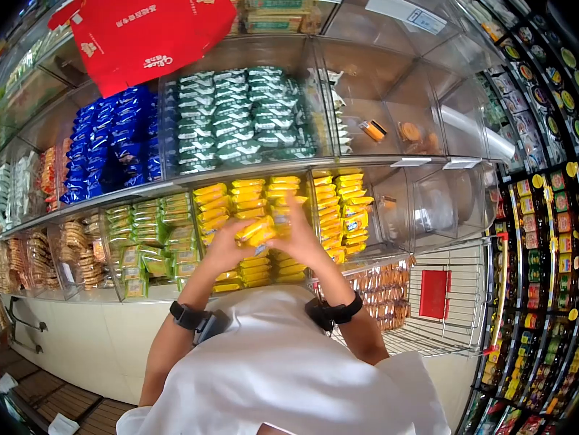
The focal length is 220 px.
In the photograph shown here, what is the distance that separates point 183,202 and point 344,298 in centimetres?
43.6

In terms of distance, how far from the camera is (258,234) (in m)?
0.408

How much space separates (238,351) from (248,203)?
0.353m

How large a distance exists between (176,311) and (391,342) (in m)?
0.859

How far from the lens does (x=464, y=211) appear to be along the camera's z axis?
2.776ft

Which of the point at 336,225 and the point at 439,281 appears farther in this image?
the point at 439,281

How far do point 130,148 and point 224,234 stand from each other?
268 millimetres

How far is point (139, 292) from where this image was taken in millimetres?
502

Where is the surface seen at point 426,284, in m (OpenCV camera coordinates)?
(0.619, 0.299, 0.838)

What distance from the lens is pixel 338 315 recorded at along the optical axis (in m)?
0.364

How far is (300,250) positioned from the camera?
1.228ft

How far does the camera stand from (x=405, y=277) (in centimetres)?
94.3

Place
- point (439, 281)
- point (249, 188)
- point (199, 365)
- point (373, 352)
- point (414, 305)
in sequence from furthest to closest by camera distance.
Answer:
1. point (414, 305)
2. point (439, 281)
3. point (249, 188)
4. point (373, 352)
5. point (199, 365)

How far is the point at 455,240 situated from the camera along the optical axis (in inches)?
27.40

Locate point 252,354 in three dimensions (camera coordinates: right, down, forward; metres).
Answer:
(-0.043, 0.162, 0.225)

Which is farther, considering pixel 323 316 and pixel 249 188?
pixel 249 188

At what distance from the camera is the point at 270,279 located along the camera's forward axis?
563mm

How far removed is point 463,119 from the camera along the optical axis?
0.531m

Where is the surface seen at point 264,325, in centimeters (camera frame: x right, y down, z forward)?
(-3.9, 17.2, 32.5)

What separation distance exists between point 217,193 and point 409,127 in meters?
0.614

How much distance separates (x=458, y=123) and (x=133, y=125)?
91.6cm

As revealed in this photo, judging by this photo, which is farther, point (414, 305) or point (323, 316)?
point (414, 305)

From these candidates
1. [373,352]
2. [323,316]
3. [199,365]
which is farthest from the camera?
[323,316]
